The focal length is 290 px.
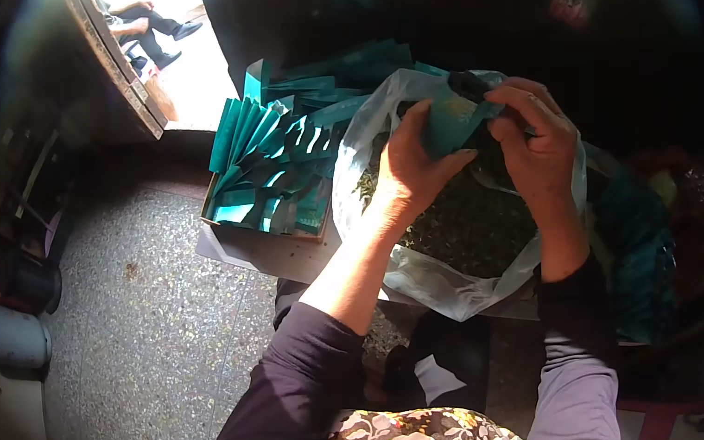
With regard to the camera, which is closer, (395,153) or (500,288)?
(395,153)

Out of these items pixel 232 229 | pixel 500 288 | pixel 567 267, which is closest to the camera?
pixel 567 267

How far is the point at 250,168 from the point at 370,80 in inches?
10.92

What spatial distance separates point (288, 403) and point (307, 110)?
0.44 m

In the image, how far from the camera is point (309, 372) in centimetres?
25.1

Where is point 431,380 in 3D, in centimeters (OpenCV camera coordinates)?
(12.9, 26.7, 40.4)

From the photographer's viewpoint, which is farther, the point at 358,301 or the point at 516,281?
the point at 516,281

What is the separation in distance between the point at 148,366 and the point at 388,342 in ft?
3.30

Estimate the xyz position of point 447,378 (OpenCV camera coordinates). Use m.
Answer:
(0.154, 0.259, 0.393)

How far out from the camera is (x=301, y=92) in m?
0.47

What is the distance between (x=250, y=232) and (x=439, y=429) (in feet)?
1.29

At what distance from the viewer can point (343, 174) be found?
1.172 ft

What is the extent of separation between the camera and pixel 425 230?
349 mm

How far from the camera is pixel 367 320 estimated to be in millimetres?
291

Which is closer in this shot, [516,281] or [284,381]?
[284,381]

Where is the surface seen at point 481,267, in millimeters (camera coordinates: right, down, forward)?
(180, 66, 362)

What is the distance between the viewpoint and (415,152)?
0.890 feet

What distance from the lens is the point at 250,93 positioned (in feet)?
1.62

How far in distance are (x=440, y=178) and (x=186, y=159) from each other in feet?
8.30

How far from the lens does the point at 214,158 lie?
440mm

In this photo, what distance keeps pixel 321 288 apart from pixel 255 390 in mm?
125

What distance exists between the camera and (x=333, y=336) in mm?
263

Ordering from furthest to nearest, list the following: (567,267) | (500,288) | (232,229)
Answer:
(232,229), (500,288), (567,267)
